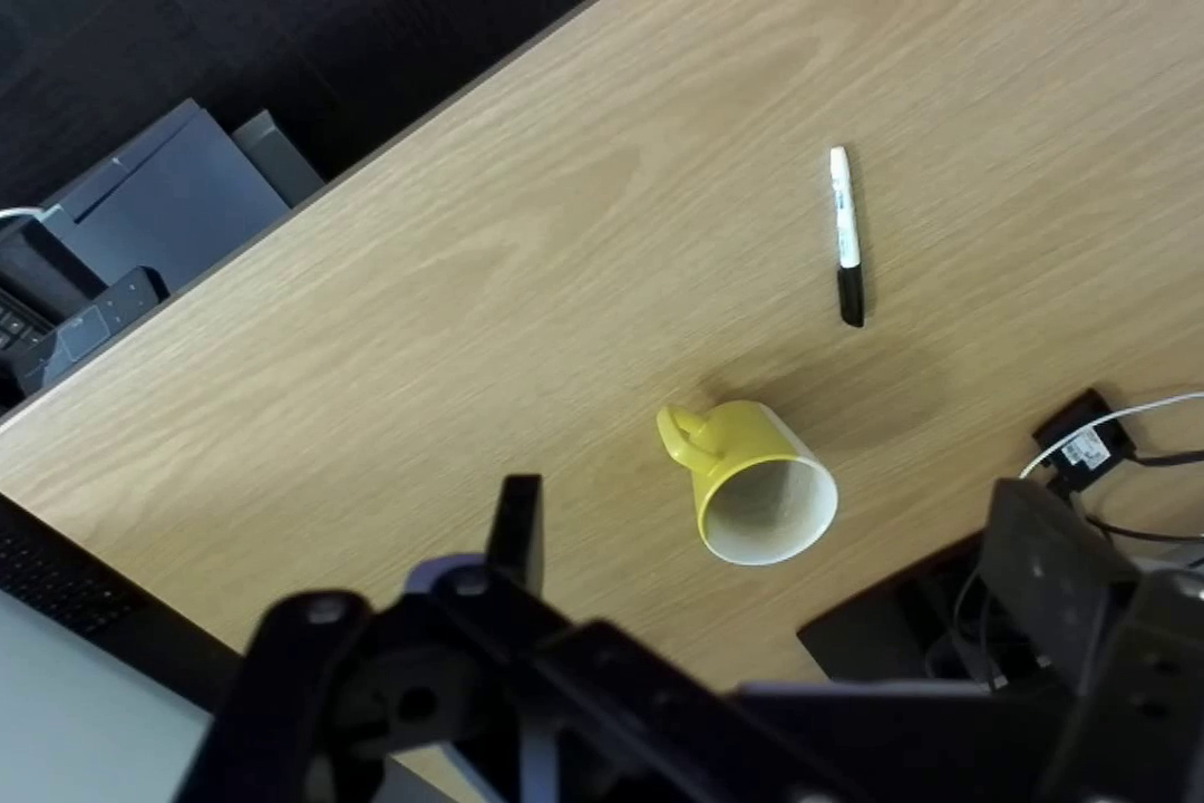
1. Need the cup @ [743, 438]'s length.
12.2 centimeters
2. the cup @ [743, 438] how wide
8.5 centimeters
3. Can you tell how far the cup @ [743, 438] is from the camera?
56.6 centimeters
